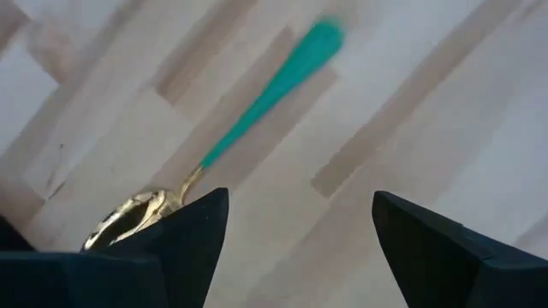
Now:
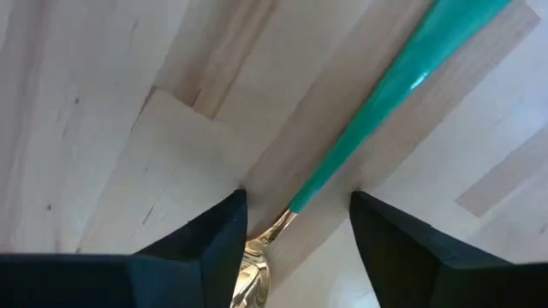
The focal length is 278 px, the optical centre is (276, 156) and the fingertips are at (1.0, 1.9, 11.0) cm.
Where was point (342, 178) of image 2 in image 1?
[236, 151]
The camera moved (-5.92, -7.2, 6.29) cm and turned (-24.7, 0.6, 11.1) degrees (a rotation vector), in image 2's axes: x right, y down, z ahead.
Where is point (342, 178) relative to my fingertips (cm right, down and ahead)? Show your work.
In image 1: (236, 151)
Lens distortion: small
Without the rotation = (236, 151) rotated by (24.7, -0.6, -11.1) degrees = (216, 32)
Disparity in y = 32 - 178 = -146 px
Pixels from centre = 32 - 156 = -124 px
Depth = (focal length · move down - pixels from centre · move ahead) / disparity = (278 · (-7.2) - (-124) · 6.29) / (-146) = (-2001.6 - (-779.96)) / (-146) = -1221.64 / (-146) = 8.4 cm
Right of the camera = (x - centre x) · depth / focal length = (342 - 276) · 8.4 / 278 = 2.0 cm
Down from the camera = (y - centre y) · depth / focal length = (178 - 156) · 8.4 / 278 = 0.7 cm
From the fingertips = (right, down, depth) - fingertips = (2.0, 0.7, 8.4) - (1.0, 1.9, 11.0) = (1.0, -1.2, -2.6) cm
Would closing now pinch that exact spot? no
